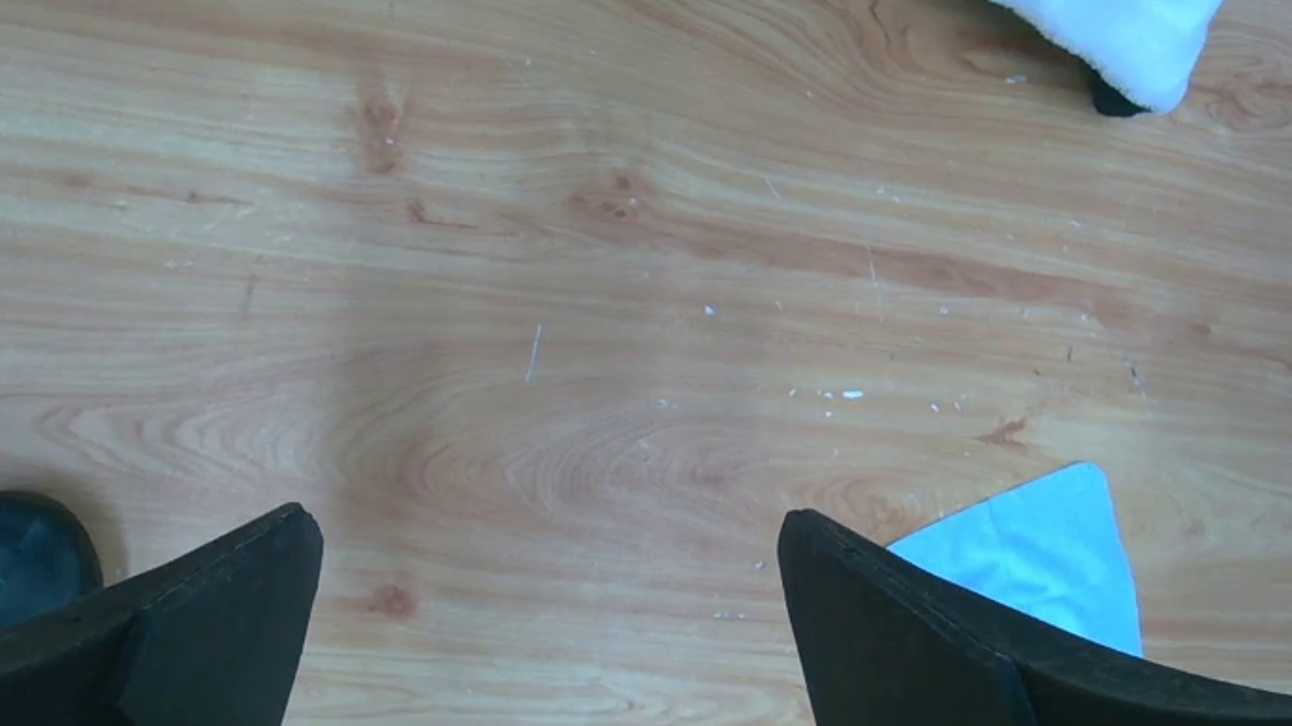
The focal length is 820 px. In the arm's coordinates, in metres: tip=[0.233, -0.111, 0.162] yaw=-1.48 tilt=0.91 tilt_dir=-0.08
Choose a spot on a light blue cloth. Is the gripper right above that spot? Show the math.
Light blue cloth: pixel (1029, 548)
Going straight down, the gripper lands at: (464, 476)
Gap right in the picture: about 0.243 m
Gap up in the picture: about -0.030 m
Picture right, in the arm's axes = (cos(yaw), sin(yaw)) = (cos(-1.48), sin(-1.48)) = (0.091, -0.996)
Picture up, in the arm's axes = (-sin(yaw), cos(yaw)) = (0.996, 0.091)
Move = gap right * picture right + gap up * picture up = 0.243 * (0.091, -0.996) + (-0.030) * (0.996, 0.091) = (-0.008, -0.245) m
Target = tip + move = (0.233, -0.111) + (-0.008, -0.245) = (0.225, -0.356) m
Distance to move = sqrt((-0.008)^2 + (-0.245)^2) = 0.245 m
Lined up (within 0.02 m)? 0.245 >= 0.02, so no
